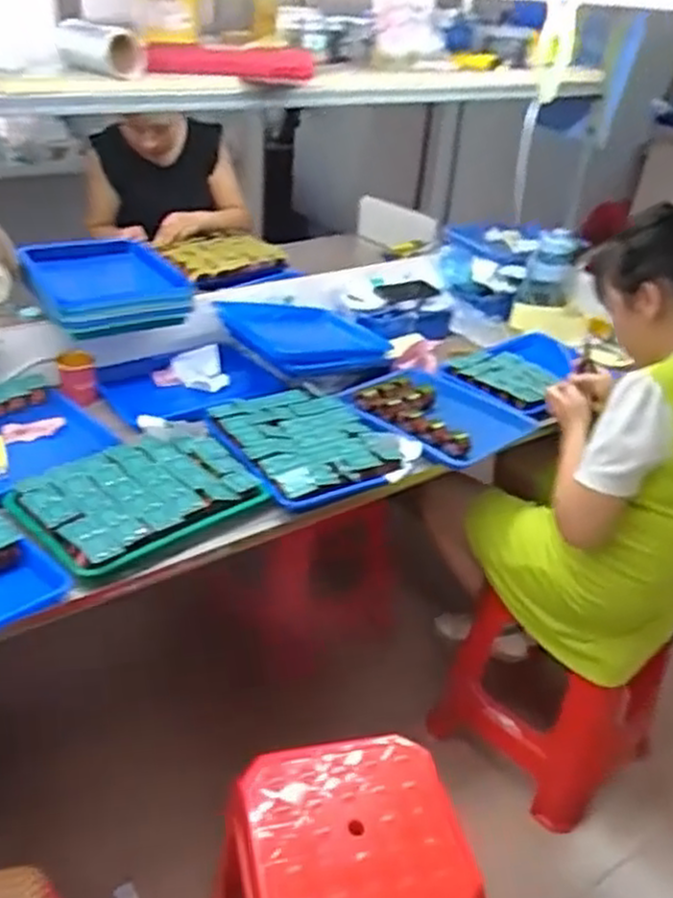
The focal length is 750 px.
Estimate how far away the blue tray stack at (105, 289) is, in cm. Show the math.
Endpoints: (33, 294), (188, 279)
Actual size ≈ 30.4 cm
Size in the image = √((188 - 33)² + (294 - 279)²) = 156 px
Distance from the camera = focal length × actual size / size in the image = 750 × 30.4 / 156 = 146.2 cm
